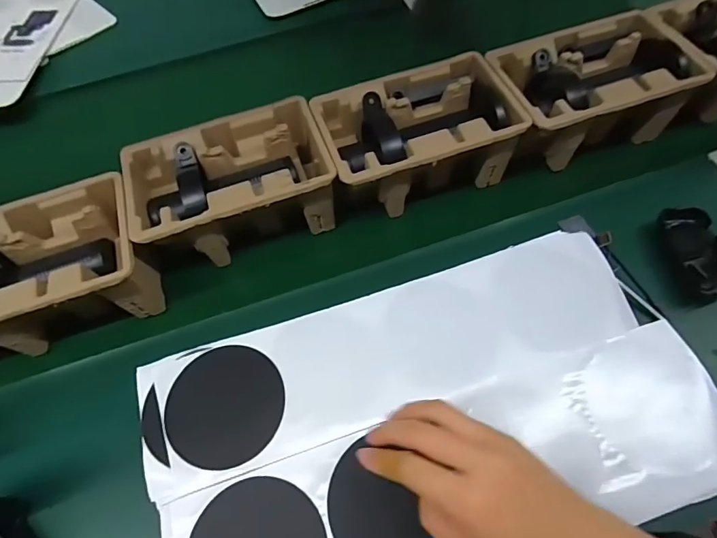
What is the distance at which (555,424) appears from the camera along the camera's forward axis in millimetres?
330

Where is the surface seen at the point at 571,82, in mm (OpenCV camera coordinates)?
(253, -221, 531)

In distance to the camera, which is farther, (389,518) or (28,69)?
(28,69)

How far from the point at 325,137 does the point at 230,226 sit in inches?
6.17

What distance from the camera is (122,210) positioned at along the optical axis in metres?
0.47

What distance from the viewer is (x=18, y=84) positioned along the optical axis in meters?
0.71

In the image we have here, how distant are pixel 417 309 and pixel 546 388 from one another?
0.386 ft

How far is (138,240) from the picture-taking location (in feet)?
1.50

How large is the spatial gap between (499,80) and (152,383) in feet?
1.60

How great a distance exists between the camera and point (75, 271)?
0.44 metres

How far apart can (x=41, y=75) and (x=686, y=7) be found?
960 mm

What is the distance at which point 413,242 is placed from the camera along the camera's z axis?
0.60m

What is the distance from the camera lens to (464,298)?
0.39 metres

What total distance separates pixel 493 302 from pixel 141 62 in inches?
28.01

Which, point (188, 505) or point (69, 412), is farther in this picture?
point (69, 412)

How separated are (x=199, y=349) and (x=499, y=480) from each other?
0.26 meters

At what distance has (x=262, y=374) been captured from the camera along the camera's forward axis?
368 millimetres

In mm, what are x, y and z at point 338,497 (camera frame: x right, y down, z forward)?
(-14, 159, 312)

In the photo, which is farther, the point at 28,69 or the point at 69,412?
the point at 28,69

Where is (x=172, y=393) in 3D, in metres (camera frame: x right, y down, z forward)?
(-0.152, 0.102, 0.367)

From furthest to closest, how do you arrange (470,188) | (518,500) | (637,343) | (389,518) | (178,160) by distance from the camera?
(470,188) > (178,160) > (637,343) > (389,518) > (518,500)

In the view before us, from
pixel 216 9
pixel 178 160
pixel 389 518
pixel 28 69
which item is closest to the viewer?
pixel 389 518

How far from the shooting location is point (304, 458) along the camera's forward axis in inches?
13.05
